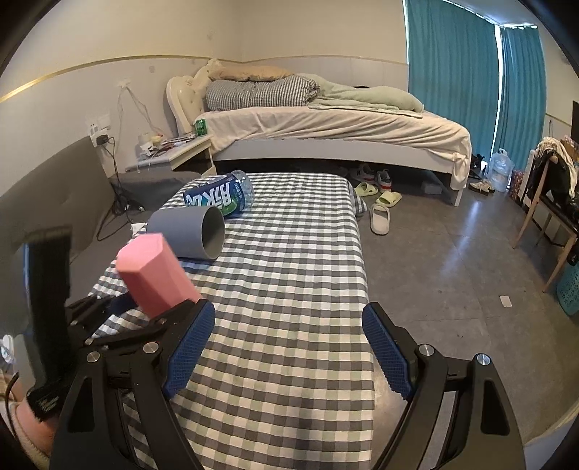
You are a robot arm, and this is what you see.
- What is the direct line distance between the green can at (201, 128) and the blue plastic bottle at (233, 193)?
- Approximately 47.8 in.
